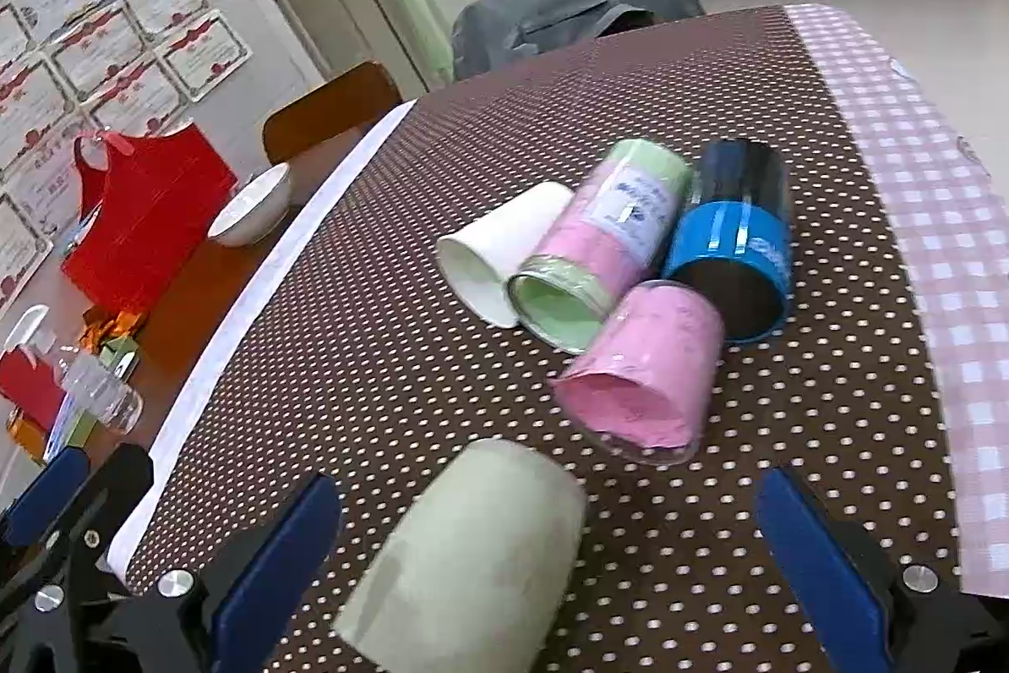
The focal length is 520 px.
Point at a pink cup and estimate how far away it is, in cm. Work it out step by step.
Location: (640, 385)
Edges: (603, 329), (706, 417)
Apparent size = √((706 − 603)² + (417 − 329)²) = 135 px
Physical size ≈ 6.0 cm
Depth = focal length × physical size / apparent size = 520 × 6.0 / 135 = 23.1 cm
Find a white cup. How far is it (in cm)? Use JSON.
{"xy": [491, 240], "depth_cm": 31.3}
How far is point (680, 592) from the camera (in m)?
0.198
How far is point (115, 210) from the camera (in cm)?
72.1
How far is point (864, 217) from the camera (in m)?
0.285
